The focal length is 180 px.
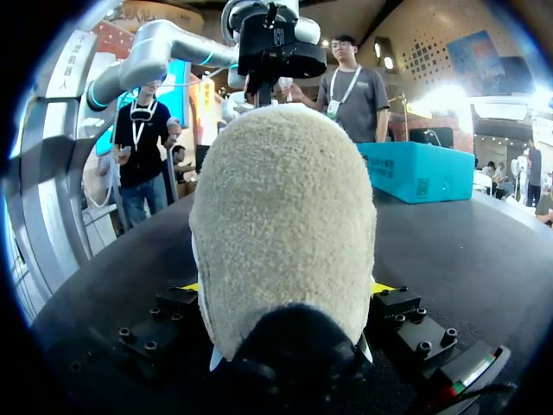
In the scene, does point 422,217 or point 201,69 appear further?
point 201,69

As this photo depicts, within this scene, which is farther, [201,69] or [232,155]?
[201,69]

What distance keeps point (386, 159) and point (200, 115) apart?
479.6 cm

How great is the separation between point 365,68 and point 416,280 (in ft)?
4.459

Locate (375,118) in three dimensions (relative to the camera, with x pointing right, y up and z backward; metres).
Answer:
(0.565, 0.614, -0.980)

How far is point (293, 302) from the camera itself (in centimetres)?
4.3

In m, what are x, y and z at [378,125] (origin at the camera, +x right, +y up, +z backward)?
(0.578, 0.558, -0.971)

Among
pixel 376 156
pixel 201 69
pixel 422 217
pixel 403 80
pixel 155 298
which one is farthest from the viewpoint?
pixel 403 80

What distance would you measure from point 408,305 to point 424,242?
18.6 cm

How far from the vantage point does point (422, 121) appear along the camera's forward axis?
4.377m

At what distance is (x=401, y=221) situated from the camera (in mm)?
267

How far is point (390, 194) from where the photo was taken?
0.425 meters

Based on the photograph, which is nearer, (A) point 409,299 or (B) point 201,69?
(A) point 409,299

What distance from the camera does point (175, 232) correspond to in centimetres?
28.3

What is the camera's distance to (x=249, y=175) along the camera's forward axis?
0.154ft

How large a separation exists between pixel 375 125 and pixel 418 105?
220.58 inches

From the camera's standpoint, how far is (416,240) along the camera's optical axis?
8.01 inches

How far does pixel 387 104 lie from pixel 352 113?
26.5 cm

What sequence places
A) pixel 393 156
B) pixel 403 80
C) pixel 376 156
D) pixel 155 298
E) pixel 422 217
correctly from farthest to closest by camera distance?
1. pixel 403 80
2. pixel 376 156
3. pixel 393 156
4. pixel 422 217
5. pixel 155 298

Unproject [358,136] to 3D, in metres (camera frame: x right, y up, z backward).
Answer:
(0.439, 0.486, -1.025)

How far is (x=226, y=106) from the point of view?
1.177 m

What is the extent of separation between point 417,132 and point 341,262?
688.7 cm

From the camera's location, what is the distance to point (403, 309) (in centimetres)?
6.3
